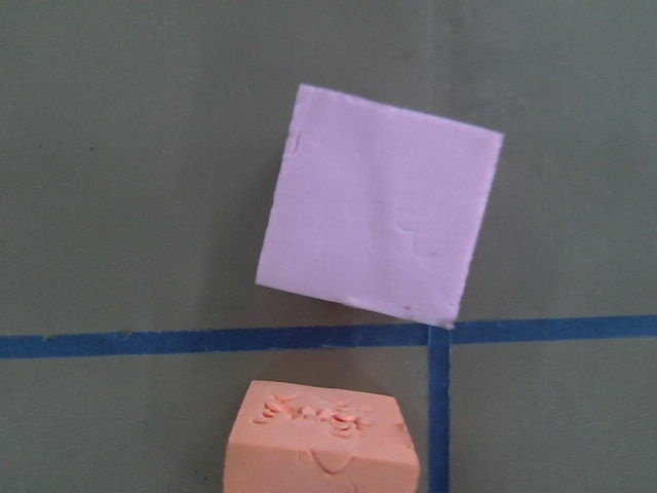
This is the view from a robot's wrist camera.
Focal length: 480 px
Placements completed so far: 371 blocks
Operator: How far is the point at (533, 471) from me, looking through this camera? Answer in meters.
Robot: 0.212 m
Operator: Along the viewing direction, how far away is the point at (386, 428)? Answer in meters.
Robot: 0.162 m
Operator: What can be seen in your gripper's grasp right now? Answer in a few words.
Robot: Nothing that can be seen
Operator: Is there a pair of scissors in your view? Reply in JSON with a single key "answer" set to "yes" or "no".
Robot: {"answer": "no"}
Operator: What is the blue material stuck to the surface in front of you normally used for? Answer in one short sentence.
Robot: Tape like that is normally used for masking or marking out areas on a surface.
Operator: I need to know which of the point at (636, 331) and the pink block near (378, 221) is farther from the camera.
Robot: the point at (636, 331)
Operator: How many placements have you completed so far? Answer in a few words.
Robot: 371 blocks
